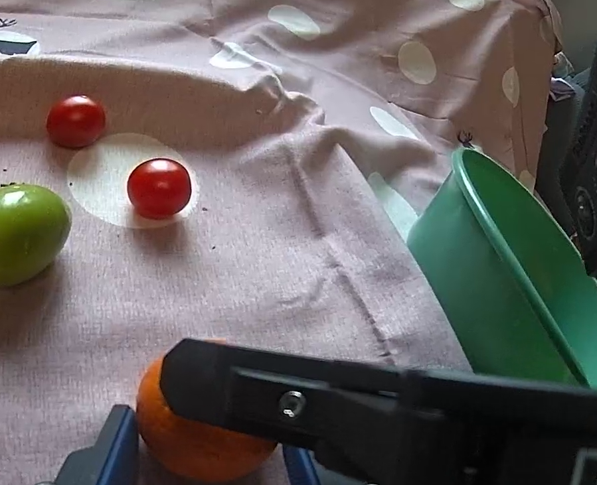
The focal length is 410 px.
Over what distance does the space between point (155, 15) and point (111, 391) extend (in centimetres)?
35.0

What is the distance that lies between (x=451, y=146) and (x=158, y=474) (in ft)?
1.81

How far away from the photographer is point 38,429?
3.64 inches

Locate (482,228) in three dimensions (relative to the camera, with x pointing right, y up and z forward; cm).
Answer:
(8.3, 0.9, 16.9)

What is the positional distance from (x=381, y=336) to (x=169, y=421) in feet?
0.35

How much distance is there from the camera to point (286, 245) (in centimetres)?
20.2

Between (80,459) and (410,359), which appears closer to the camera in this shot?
(80,459)

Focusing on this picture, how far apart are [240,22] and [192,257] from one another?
33.5cm

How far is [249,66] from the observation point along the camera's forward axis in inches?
11.15

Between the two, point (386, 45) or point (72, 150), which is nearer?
point (72, 150)

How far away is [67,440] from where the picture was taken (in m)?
0.10

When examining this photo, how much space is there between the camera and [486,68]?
0.56 meters

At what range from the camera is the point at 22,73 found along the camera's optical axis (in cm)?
16.2

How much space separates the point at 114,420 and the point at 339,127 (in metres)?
0.22

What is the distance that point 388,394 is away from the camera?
0.06 metres

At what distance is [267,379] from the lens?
7.2cm

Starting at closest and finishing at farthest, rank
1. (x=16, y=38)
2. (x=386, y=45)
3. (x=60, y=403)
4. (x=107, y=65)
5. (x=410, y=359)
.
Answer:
(x=60, y=403)
(x=410, y=359)
(x=107, y=65)
(x=16, y=38)
(x=386, y=45)

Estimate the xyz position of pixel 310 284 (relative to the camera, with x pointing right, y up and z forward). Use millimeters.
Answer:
(6, -19, 186)

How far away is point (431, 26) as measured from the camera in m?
0.55

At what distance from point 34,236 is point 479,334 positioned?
0.597 feet

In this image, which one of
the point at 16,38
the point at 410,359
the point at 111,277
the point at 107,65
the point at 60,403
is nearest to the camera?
the point at 60,403

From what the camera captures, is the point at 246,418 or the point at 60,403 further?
the point at 60,403

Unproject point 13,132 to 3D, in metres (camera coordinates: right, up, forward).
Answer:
(-0.138, 0.063, 0.164)
